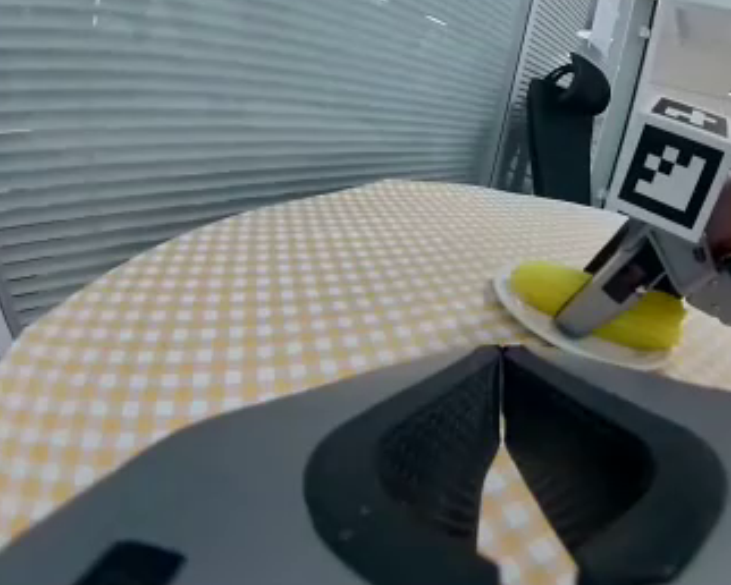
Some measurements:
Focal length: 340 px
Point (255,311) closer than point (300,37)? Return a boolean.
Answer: true
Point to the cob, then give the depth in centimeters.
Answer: (552,289), 27.1 cm
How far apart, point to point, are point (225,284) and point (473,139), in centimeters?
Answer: 72.5
